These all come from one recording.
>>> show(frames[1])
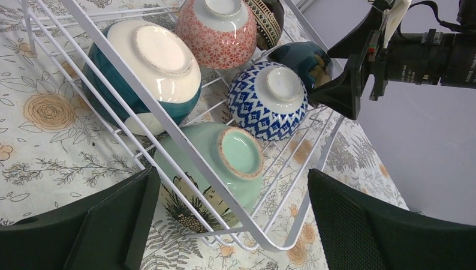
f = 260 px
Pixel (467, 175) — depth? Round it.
Looks like 26 inches.

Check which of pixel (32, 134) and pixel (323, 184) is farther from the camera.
It's pixel (32, 134).

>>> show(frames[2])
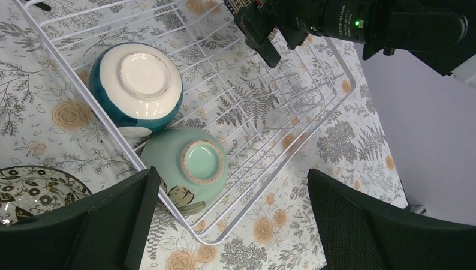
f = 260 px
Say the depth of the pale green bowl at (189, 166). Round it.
Roughly 11 inches.

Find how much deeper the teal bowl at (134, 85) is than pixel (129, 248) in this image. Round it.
Around 7 inches deeper.

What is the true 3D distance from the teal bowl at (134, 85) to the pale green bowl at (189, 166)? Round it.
It comes to 4 inches.

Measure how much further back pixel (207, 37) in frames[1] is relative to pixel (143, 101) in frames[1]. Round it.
Roughly 6 inches farther from the camera.

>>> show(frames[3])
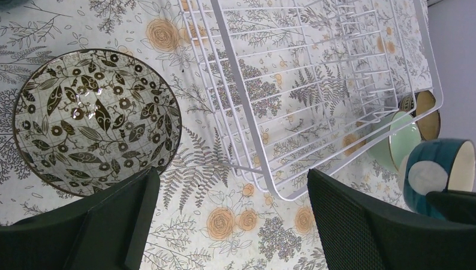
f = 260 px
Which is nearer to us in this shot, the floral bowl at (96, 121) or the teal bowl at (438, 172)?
The floral bowl is closer.

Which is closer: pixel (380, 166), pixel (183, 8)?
I'd say pixel (183, 8).

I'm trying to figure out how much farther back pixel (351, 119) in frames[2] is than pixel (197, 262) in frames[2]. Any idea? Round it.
Around 12 inches, I think.

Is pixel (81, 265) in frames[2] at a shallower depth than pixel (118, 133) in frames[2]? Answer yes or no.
yes

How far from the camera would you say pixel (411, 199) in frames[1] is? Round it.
That's 29 inches.

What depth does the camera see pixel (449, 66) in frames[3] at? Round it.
Pixel (449, 66) in frames[3] sits about 28 inches away.

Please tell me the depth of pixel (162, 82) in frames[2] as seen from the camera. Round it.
It's 12 inches away.

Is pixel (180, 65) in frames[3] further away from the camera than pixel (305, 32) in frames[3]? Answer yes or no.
no

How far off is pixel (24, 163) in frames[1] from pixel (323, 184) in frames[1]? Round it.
Straight line: 9 inches.

